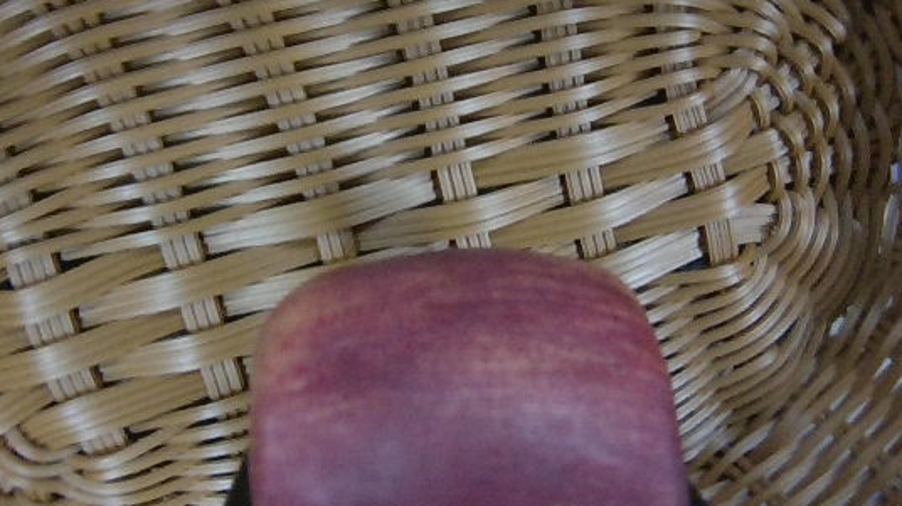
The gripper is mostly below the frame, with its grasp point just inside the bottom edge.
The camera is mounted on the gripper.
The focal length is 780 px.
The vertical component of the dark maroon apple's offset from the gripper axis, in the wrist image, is 26 mm up.
